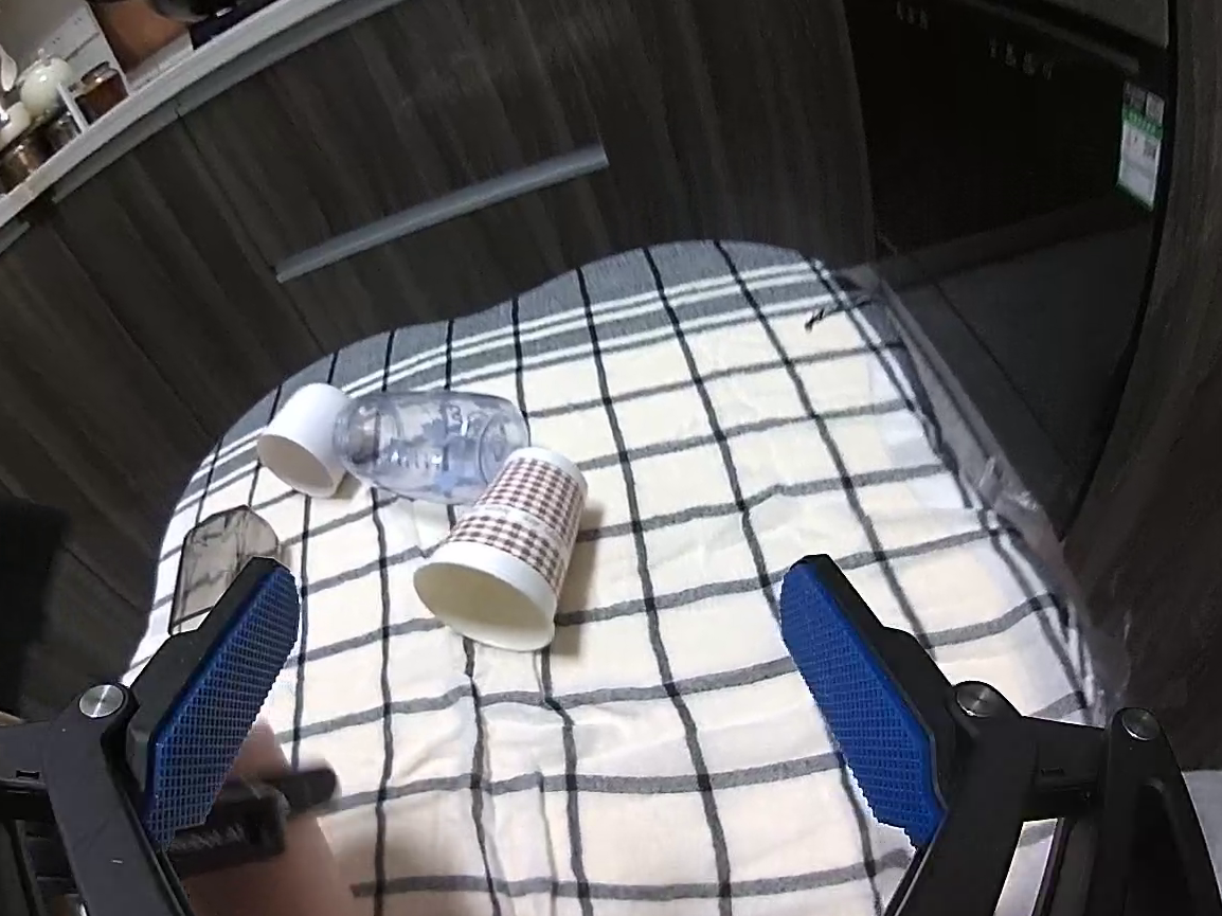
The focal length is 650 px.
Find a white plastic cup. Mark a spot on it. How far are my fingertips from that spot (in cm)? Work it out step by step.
Where the fingertips would meet: at (544, 564), depth ≈ 12.9 cm
White plastic cup: at (489, 581), depth ≈ 29.1 cm
Forward = object depth − fingertip depth = 29.1 − 12.9 = 16.2 cm
Right of the fingertips ≈ -2.4 cm
Down from the fingertips ≈ 5.4 cm
Straight-line distance = √(forward² + right² + down²) = √(16.2² + (-2.4)² + 5.4²) = 17.2 cm
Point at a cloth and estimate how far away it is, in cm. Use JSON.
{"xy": [620, 830], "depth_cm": 23.1}
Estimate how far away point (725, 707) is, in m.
0.26
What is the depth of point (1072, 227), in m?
0.42
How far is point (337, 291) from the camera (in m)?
1.10
